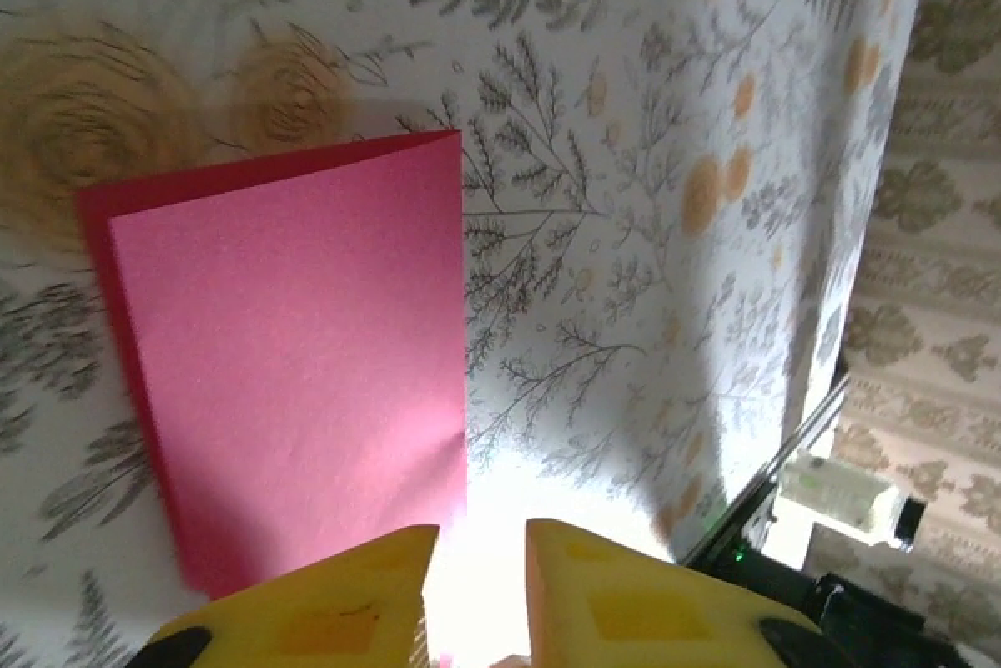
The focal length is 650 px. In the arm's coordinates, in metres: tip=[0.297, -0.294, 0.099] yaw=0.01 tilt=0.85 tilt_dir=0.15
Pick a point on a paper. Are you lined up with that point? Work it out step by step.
Paper: at (284, 291)
Where the gripper would land if lowered straight down: (243, 411)
Error right in the picture ≈ 0.011 m
Error up in the picture ≈ 0.024 m
Picture right, in the arm's axes = (cos(yaw), sin(yaw)) = (cos(0.01), sin(0.01)) = (1.000, 0.010)
Picture up, in the arm's axes = (-sin(yaw), cos(yaw)) = (-0.010, 1.000)
Move = error right · picture right + error up · picture up = 0.011 · (1.000, 0.010) + 0.024 · (-0.010, 1.000) = (0.011, 0.024) m
Target = tip + move = (0.297, -0.294) + (0.011, 0.024) = (0.308, -0.270) m
Distance to move = √(0.011² + 0.024²) = 0.026 m
Lined up (within 0.02 m)? 0.026 ≥ 0.02, so no
